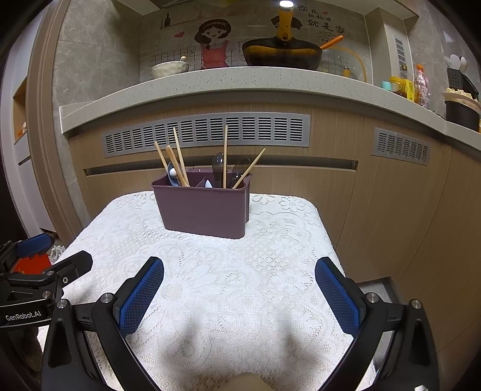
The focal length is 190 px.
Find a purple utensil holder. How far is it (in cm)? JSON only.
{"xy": [201, 210], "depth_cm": 32.9}
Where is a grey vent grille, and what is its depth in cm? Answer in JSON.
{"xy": [261, 128], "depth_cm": 40.3}
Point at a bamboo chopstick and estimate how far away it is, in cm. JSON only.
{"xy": [179, 152], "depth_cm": 38.0}
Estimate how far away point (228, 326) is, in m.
0.194
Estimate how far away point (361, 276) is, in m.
0.635
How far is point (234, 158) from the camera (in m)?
0.448
